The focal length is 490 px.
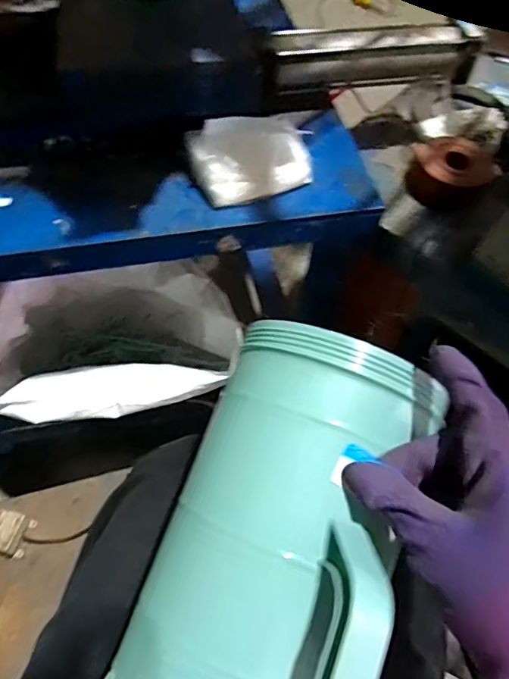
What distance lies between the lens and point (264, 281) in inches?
45.04

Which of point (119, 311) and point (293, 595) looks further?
point (119, 311)

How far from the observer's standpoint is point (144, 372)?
2.475ft

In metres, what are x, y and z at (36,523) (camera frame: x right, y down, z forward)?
(-0.387, 0.327, 0.875)

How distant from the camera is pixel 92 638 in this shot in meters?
0.36

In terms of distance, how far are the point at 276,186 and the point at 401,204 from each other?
0.20 metres

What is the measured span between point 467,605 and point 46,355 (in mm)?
900

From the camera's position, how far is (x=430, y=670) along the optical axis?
0.37 m

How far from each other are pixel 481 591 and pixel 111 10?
0.60 meters

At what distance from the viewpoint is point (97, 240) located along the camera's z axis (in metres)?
0.51

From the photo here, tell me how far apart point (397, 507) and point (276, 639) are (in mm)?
99

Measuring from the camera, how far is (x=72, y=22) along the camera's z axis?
1.680ft

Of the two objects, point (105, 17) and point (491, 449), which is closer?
point (491, 449)

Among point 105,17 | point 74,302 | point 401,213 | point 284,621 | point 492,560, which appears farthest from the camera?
point 74,302

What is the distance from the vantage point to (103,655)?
1.096 ft

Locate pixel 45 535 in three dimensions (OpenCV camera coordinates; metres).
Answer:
(-0.374, 0.351, 0.882)

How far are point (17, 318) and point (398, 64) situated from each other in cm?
65.3

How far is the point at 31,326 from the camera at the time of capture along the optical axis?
920mm

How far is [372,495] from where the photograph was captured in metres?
0.27

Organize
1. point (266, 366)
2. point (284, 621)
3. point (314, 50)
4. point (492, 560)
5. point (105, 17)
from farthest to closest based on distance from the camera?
1. point (314, 50)
2. point (105, 17)
3. point (266, 366)
4. point (284, 621)
5. point (492, 560)

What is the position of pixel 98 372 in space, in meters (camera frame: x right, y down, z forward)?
(-0.238, 0.050, 0.750)

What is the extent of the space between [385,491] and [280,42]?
522mm

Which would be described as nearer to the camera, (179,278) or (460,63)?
(460,63)
